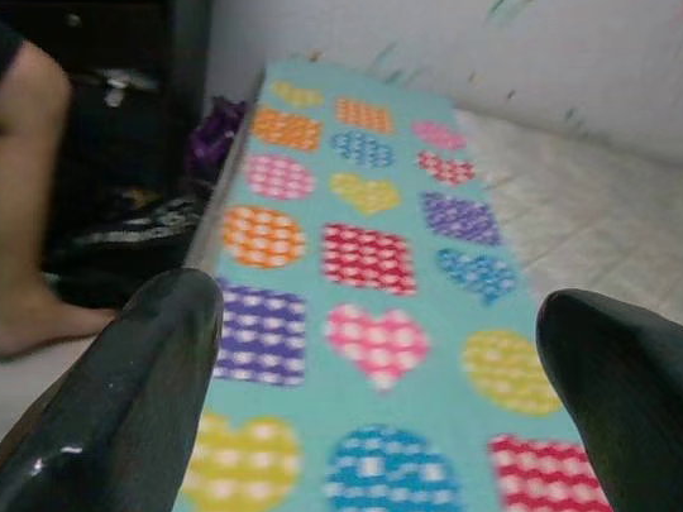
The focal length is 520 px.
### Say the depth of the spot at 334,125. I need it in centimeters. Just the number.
103.9

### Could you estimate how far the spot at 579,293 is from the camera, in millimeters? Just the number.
95

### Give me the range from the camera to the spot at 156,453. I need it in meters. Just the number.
0.069

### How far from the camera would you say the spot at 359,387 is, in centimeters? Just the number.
54.9

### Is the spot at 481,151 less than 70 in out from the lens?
yes

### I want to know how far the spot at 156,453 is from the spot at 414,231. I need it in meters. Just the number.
0.766

